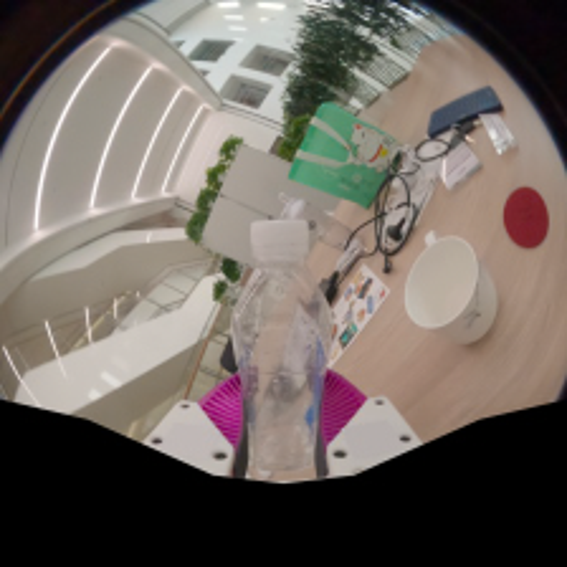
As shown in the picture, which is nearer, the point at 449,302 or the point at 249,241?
the point at 449,302

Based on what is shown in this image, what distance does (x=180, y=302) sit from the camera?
4.944 metres

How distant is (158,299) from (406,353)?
539.1cm

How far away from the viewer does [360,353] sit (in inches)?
14.57

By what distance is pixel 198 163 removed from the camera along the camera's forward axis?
6154 millimetres

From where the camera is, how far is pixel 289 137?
8.038ft

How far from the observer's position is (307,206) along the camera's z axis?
57.7cm

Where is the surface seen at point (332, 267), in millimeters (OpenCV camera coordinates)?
(150, -48, 680)

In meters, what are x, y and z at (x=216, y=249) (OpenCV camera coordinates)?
(-1.003, -0.483, 3.113)

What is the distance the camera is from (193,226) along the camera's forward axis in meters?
3.049

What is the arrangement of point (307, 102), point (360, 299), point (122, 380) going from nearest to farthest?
1. point (360, 299)
2. point (122, 380)
3. point (307, 102)

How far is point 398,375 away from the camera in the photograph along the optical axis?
0.261 meters

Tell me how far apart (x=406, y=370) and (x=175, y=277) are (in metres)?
6.259

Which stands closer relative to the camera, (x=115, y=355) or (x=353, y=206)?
(x=353, y=206)

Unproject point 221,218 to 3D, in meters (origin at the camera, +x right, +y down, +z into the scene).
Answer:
(-0.887, -0.886, 2.924)

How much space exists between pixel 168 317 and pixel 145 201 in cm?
377.3

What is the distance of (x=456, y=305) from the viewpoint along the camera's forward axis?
0.190 m

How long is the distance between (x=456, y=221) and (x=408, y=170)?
207mm

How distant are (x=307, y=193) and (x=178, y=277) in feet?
14.869

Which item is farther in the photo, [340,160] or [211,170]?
[211,170]

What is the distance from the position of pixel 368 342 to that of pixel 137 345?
4.075m

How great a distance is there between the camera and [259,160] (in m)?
2.561

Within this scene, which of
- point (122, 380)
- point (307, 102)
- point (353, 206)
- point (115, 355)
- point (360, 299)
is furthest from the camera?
point (307, 102)
